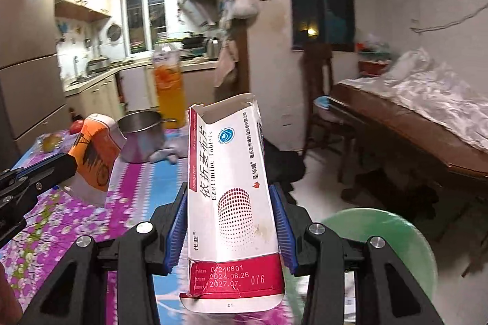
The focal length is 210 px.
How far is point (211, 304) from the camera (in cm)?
7.6
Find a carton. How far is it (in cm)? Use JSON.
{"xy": [234, 271], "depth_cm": 8.8}
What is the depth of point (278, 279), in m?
0.08
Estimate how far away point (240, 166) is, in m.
0.12
